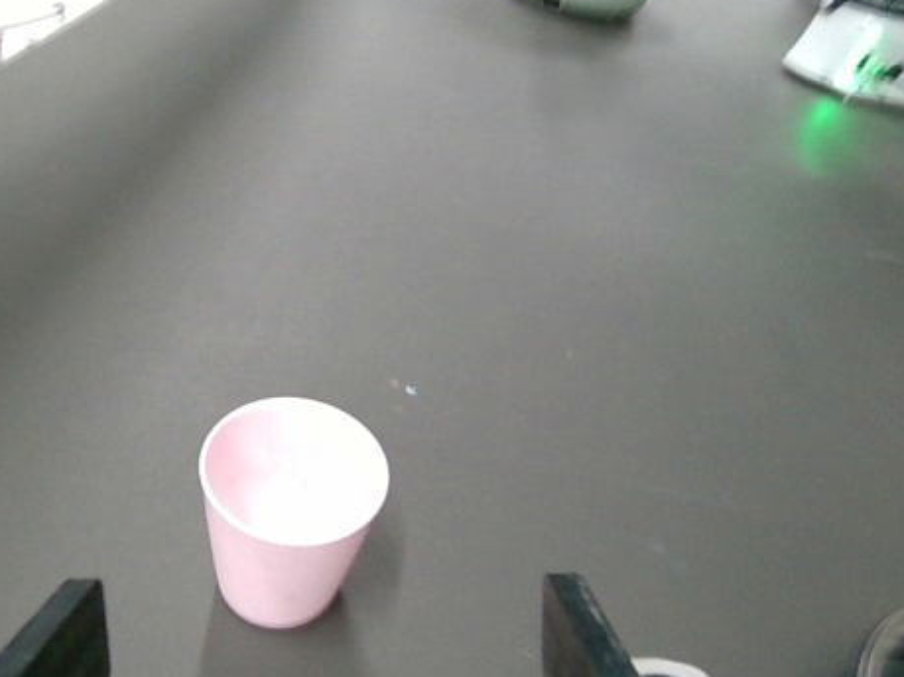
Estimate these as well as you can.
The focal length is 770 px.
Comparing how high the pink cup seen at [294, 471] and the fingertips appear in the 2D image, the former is higher.
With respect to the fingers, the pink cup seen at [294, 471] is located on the left.
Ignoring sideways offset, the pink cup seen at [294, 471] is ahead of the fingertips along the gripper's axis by 185mm.
